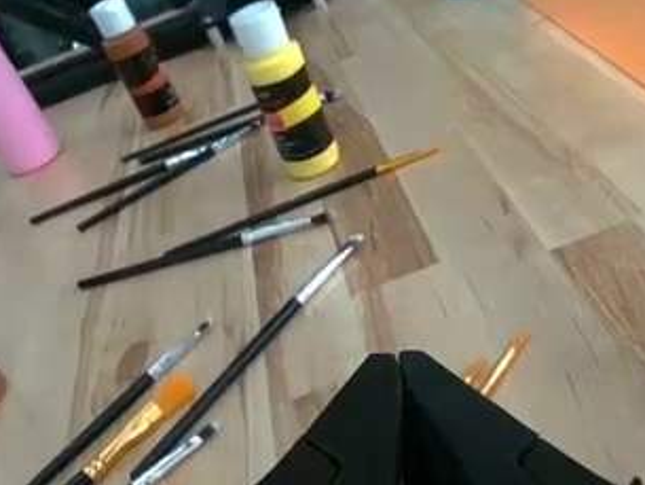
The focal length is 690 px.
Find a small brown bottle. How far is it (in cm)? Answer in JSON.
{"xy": [127, 45], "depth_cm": 51.1}
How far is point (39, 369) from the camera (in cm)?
35.0
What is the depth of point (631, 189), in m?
0.31
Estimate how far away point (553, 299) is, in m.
0.28
